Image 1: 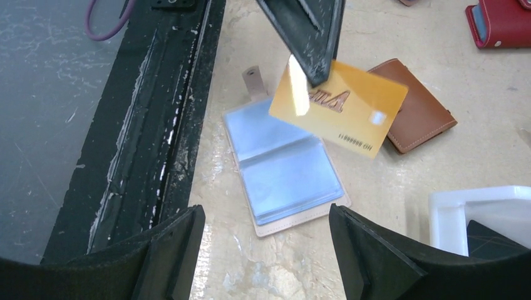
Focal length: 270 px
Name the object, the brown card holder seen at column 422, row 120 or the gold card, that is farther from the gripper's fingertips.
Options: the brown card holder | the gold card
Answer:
the brown card holder
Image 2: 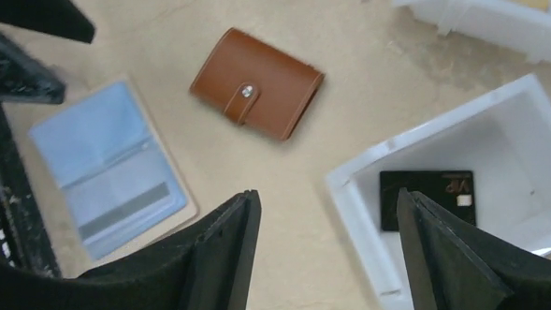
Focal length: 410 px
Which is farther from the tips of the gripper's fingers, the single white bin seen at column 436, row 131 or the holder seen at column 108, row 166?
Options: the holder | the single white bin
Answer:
the holder
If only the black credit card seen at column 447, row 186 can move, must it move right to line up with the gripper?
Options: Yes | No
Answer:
No
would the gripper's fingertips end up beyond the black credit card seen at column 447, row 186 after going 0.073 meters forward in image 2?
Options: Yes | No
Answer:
No
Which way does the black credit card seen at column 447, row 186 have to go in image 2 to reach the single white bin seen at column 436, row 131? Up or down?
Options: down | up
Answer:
up
